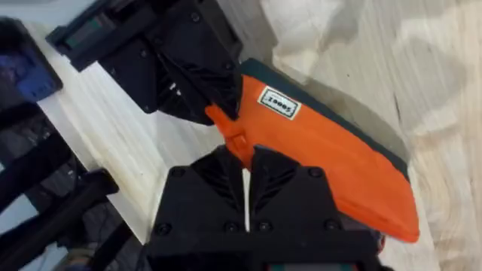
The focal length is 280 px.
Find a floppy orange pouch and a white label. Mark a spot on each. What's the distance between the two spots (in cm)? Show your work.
Floppy orange pouch: pixel (285, 123), depth: about 24.4 cm
White label: pixel (273, 98), depth: about 24.9 cm
Difference across the image: about 2.4 cm
Depth difference = 24.9 - 24.4 = 0.5 cm
Straight-line distance = sqrt(difference across the image^2 + depth difference^2) = sqrt(2.4^2 + 0.5^2) = 2.5 cm
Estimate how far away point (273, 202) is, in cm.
14.8
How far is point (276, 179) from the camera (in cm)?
16.8
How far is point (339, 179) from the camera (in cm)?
23.0
